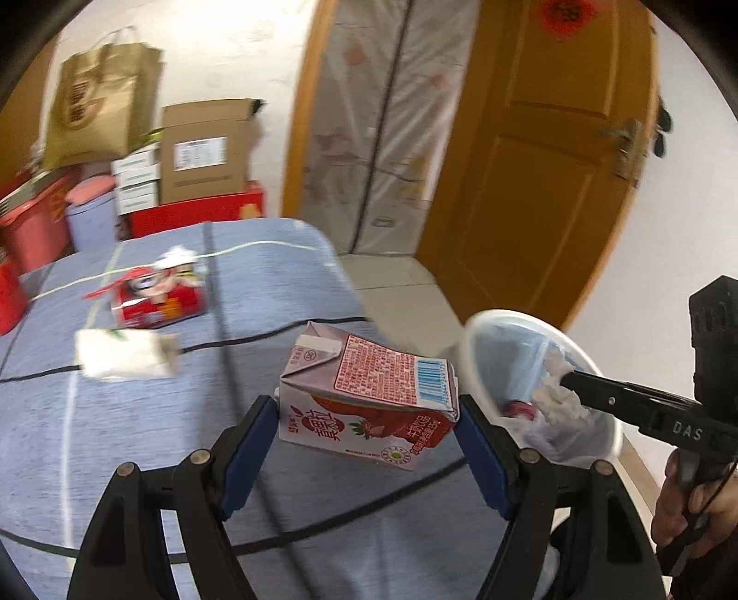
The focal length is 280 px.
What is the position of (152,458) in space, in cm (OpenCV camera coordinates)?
(-13.9, 8.8, 12.9)

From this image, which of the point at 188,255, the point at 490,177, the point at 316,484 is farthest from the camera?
the point at 490,177

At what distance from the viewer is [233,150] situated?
1.898 ft

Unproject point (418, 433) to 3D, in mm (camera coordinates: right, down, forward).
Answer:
(22, 46, 111)

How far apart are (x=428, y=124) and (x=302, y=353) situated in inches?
58.05

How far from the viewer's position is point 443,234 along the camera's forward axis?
4.565ft

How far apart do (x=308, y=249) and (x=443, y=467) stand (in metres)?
0.33

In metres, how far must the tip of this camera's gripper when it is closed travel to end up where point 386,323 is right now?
1.03

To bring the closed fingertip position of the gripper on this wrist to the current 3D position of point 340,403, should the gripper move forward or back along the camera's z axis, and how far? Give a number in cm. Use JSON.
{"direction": "back", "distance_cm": 2.8}

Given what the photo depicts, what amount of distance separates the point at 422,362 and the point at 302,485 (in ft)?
0.34

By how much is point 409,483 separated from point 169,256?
30.1cm

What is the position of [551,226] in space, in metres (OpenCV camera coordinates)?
(0.570, -0.295, 0.698)

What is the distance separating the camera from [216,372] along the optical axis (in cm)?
19.7

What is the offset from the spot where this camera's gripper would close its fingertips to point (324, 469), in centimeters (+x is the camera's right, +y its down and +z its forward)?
(-2.6, 5.6, 2.7)

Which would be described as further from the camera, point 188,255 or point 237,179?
point 237,179

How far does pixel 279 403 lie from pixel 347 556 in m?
0.10

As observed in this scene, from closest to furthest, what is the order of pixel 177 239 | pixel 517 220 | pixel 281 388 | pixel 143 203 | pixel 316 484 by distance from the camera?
pixel 281 388
pixel 316 484
pixel 177 239
pixel 143 203
pixel 517 220

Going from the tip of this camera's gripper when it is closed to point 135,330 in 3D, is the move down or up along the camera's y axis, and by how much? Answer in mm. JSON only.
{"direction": "up", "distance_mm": 29}

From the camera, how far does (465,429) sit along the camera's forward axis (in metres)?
0.10

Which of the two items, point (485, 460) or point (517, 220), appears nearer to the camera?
point (485, 460)

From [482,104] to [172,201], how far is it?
4.276 feet

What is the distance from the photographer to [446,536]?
0.13 metres

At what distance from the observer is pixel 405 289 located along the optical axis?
1.38m

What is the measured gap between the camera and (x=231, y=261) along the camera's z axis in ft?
1.05

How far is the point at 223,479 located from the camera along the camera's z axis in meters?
0.06

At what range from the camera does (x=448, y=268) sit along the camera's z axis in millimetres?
1338

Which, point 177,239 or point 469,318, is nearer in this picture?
point 177,239
